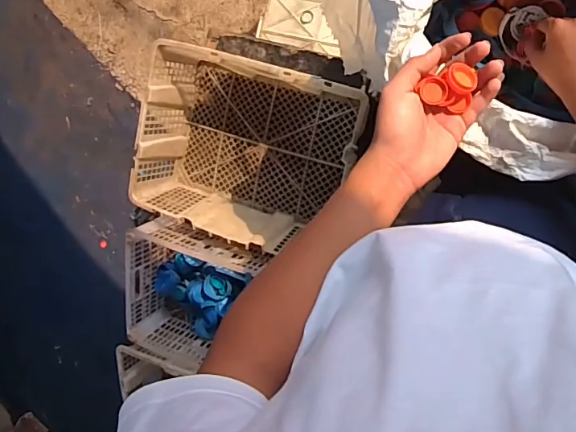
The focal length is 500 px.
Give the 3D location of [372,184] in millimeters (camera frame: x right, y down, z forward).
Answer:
(76, -29, 441)

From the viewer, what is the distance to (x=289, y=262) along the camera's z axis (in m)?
0.462

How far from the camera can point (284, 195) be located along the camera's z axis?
1.108 m

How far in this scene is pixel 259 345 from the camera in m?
0.429

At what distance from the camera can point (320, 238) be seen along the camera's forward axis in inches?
17.93

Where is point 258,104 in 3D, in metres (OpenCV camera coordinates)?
(-0.070, -0.242, 1.076)

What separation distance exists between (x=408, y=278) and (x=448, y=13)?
1.284 ft

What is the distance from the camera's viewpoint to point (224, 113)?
1110mm

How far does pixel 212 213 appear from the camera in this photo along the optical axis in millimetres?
1069

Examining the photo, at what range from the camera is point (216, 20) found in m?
1.533

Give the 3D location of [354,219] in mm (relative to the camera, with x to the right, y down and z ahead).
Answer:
(60, 3, 447)

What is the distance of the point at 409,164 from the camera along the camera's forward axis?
435mm

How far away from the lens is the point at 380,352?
0.278 meters

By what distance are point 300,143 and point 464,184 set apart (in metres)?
0.515
